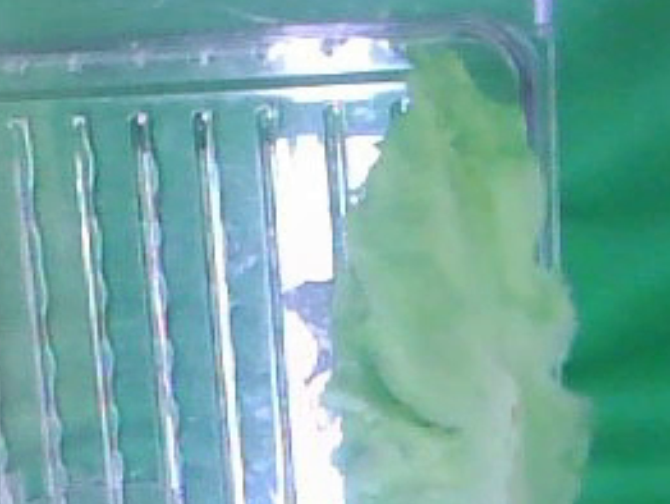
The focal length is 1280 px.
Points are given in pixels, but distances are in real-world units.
<question>Compute the norm of the vector from the spot at (144, 218) to the spot at (274, 159). Reply in plain English.</question>
<answer>Straight line: 2.5 cm.</answer>
<question>How far is the spot at (167, 287) located from the spot at (141, 14)? Reply in plain English.</question>
<answer>4.5 cm or so.</answer>
<question>How far away does the spot at (274, 159) sit from the point where this was shot? Reply in plain English.</question>
<answer>About 21.3 cm from the camera.</answer>
<question>What's the depth of the spot at (141, 14) in this frame? Reply in plain English.</question>
<answer>About 21.7 cm from the camera.</answer>
